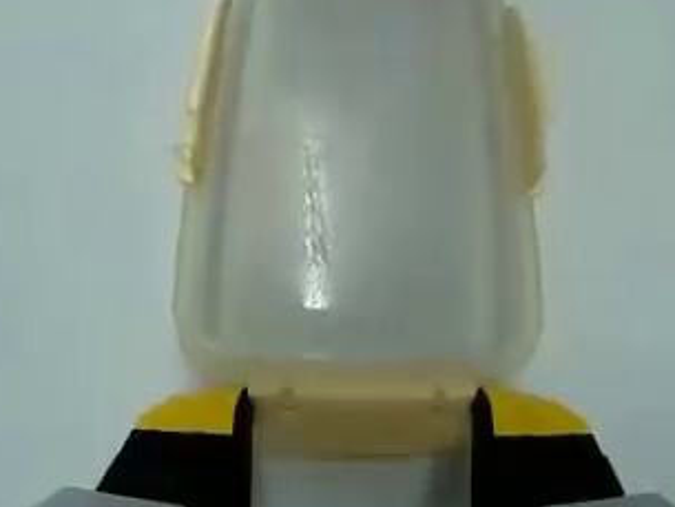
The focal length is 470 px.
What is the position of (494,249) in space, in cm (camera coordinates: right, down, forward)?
(5.0, 0.0, 14.6)

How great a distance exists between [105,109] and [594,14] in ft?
0.720

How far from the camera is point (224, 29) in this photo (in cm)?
16.0

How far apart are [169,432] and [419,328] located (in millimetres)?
78

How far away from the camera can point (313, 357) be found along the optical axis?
13.5 cm

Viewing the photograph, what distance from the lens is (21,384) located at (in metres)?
0.144

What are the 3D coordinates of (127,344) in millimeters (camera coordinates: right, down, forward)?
(-72, 33, 148)

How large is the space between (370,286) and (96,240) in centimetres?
9.8

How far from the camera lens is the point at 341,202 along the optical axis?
14.7 centimetres

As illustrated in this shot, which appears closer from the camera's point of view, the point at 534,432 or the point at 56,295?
the point at 534,432

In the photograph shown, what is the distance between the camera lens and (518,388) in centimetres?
14.9

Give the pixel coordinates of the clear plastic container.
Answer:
(352, 158)

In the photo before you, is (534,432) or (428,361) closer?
(534,432)

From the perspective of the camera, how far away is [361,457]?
0.467 ft

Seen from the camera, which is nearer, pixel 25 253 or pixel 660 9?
pixel 25 253

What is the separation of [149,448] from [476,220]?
11.6 cm

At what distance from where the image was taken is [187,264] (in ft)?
0.492

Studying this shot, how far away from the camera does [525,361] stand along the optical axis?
0.490 ft
